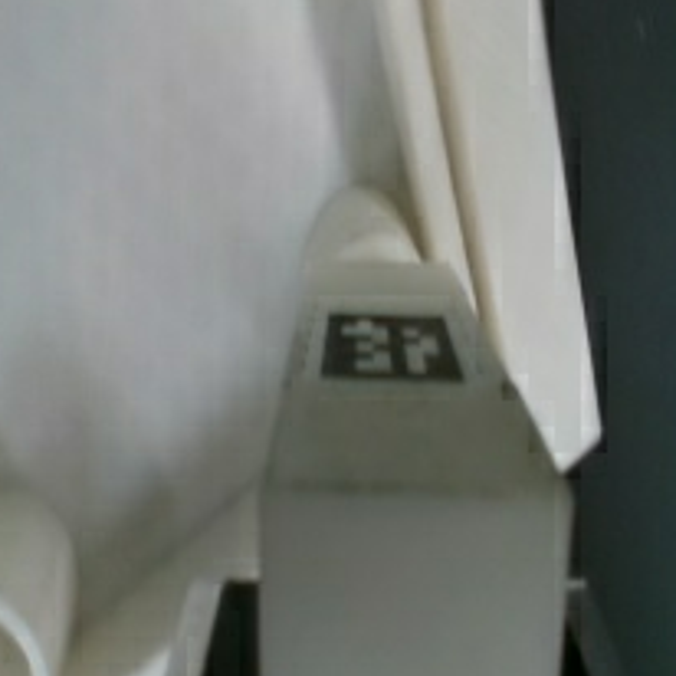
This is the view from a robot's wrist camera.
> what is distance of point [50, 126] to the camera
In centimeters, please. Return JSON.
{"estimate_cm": 13.7}
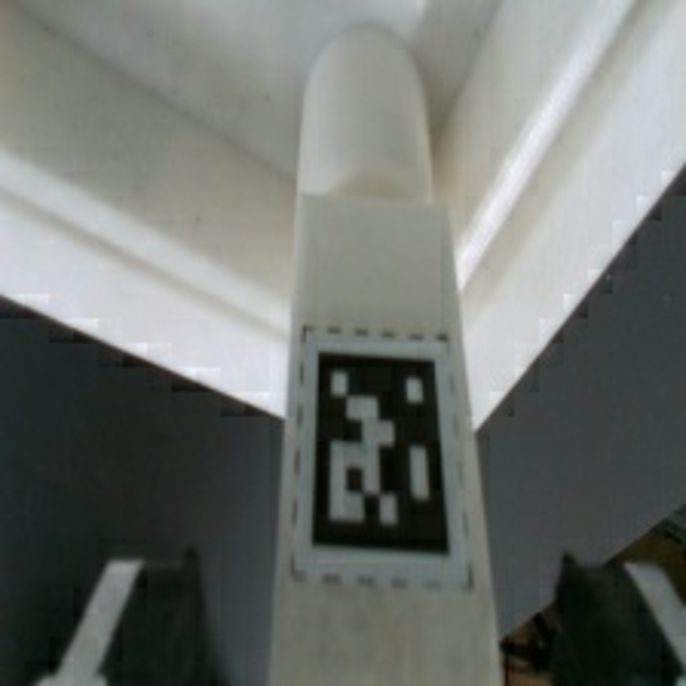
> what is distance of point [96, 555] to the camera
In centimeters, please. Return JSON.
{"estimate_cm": 26.4}
